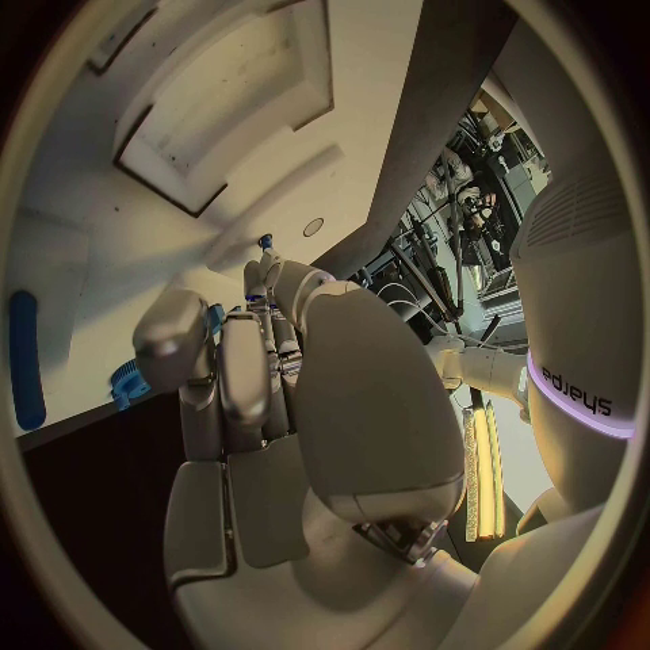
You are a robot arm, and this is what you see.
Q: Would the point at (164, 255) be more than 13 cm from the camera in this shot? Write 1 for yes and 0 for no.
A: 0
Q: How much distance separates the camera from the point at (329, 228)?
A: 19.9 cm
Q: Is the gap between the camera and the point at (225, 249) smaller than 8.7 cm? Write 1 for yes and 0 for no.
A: 0
